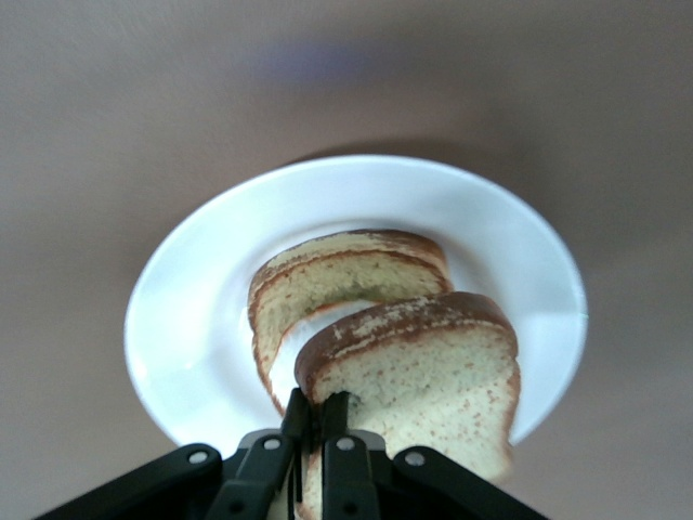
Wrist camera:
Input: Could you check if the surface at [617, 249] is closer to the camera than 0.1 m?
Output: no
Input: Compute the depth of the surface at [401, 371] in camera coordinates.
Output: 0.159 m
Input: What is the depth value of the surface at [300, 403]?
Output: 0.145 m
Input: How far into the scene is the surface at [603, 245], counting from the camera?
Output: 0.223 m
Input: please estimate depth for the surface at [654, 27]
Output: 0.170 m
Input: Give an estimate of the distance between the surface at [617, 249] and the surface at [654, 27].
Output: 0.107 m
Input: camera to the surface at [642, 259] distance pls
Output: 0.229 m
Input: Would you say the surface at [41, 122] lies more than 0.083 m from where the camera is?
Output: yes
